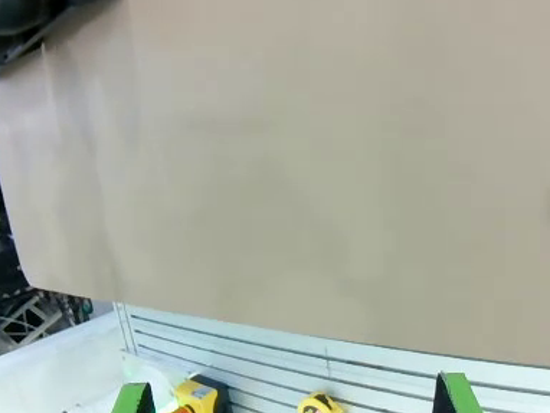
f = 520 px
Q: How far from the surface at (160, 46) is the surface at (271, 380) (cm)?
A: 48.3cm
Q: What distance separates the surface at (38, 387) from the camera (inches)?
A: 68.8in
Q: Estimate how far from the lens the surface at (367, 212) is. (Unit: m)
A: 0.388m
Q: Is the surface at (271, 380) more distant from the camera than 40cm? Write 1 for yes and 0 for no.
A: 1
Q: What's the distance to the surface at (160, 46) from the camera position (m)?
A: 0.503m
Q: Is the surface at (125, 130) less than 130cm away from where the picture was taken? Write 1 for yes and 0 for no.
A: 1
